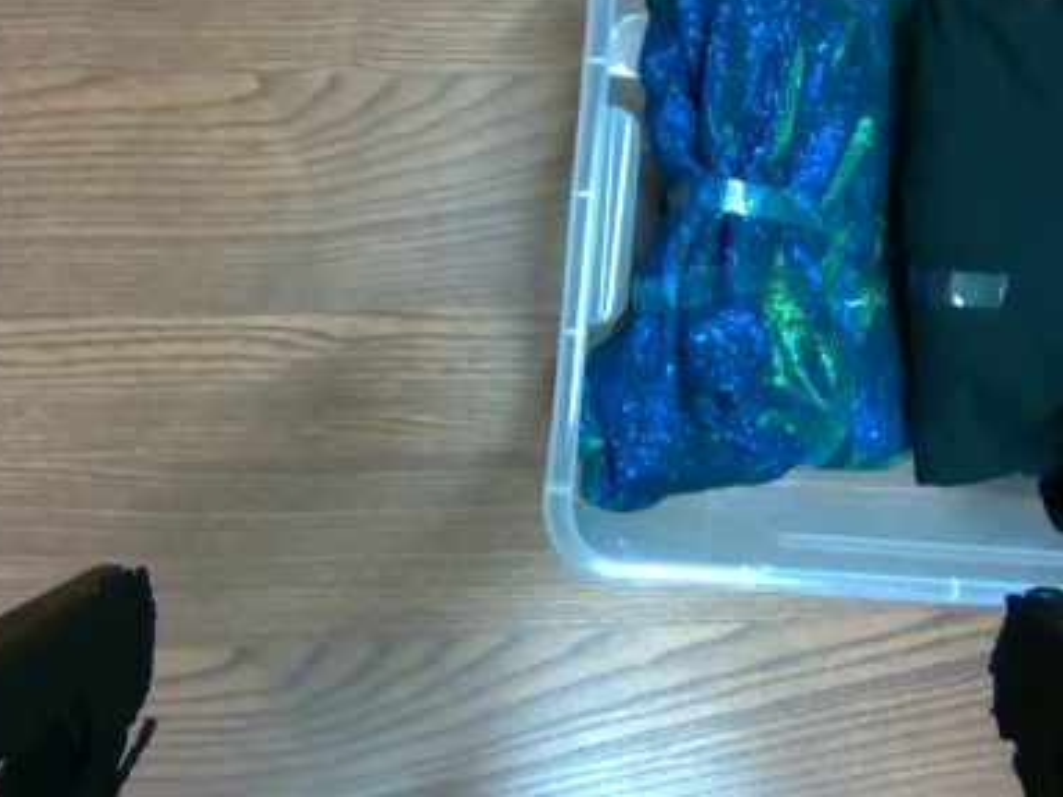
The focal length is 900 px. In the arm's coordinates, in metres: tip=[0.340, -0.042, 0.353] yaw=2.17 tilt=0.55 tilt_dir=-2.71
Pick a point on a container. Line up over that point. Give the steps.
Container: at (829, 532)
Where the gripper would land: (505, 425)
Offset right in the picture ≈ 0.164 m
Offset up in the picture ≈ -0.052 m
Picture right, in the arm's axes = (cos(yaw), sin(yaw)) = (cos(2.17), sin(2.17)) = (-0.564, 0.826)
Picture up, in the arm's axes = (-sin(yaw), cos(yaw)) = (-0.826, -0.564)
Move = offset right × picture right + offset up × picture up = 0.164 × (-0.564, 0.826) + (-0.052) × (-0.826, -0.564) = (-0.050, 0.165) m
Target = tip + move = (0.340, -0.042) + (-0.050, 0.165) = (0.290, 0.123) m
Distance to move = √((-0.050)² + 0.165²) = 0.172 m
Lined up already (within 0.02 m)? 0.172 ≥ 0.02, so no
